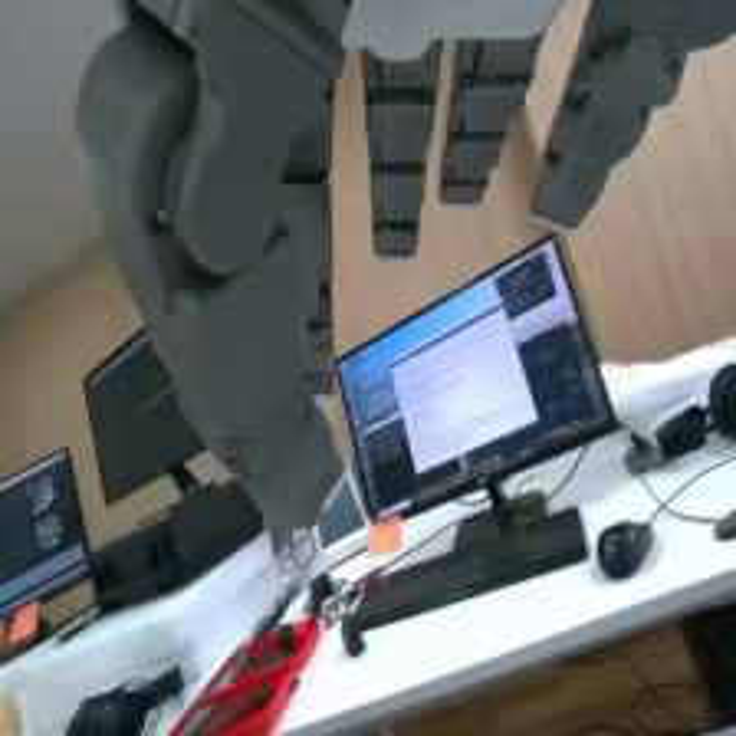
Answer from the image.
Input: How long is the lit monitor at (451, 395) from one end to the other (cm)?
Output: 52.7
Input: Can you tell how far the keyboard at (468, 576) is from the camera (cm)?
Output: 76.7
Input: What's the as-the-crow-flies distance from the keyboard at (468, 576) to the mouse at (625, 550) (cm)?
Output: 26.0
